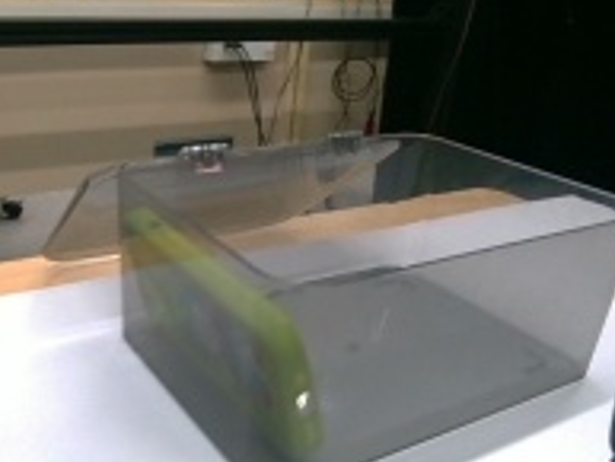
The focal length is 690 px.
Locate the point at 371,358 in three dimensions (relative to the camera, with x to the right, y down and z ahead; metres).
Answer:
(0.025, 0.052, 0.284)

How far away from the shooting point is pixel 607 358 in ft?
1.41

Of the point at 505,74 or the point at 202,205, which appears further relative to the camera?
the point at 505,74

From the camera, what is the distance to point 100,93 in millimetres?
1490

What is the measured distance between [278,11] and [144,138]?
42.7cm

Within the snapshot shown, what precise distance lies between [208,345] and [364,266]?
0.23 metres

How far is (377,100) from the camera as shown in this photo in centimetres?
198.6

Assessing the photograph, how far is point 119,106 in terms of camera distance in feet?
5.02

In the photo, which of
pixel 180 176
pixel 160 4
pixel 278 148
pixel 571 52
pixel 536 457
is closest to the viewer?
pixel 536 457

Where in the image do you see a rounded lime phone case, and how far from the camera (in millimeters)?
[240, 323], 266 millimeters

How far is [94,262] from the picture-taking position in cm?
47.6

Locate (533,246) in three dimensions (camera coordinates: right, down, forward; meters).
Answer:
(0.097, 0.008, 0.318)

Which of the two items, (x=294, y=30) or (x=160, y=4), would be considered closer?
(x=294, y=30)

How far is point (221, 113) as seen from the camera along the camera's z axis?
169.3 cm

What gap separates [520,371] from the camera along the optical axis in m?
0.36

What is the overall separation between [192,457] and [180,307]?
6.8 centimetres

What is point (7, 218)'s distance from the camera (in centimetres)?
215.1

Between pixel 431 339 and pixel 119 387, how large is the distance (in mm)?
157
